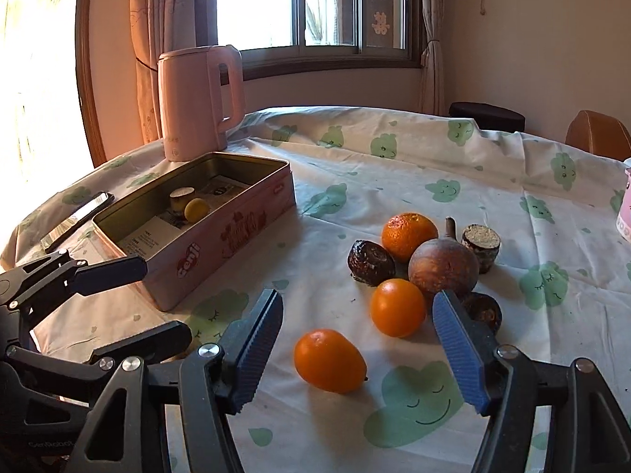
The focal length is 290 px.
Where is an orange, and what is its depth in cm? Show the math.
Pixel: (398, 302)
Endpoints: (382, 332), (412, 283)
Size in pixels = √((412 − 382)² + (332 − 283)²) = 57 px
Physical size ≈ 3.5 cm
Depth = focal length × physical size / size in pixels = 290 × 3.5 / 57 = 17.8 cm
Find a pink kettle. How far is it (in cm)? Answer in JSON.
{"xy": [199, 80], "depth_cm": 41.1}
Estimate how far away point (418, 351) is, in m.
0.160
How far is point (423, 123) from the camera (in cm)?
43.2
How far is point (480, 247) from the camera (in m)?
0.207
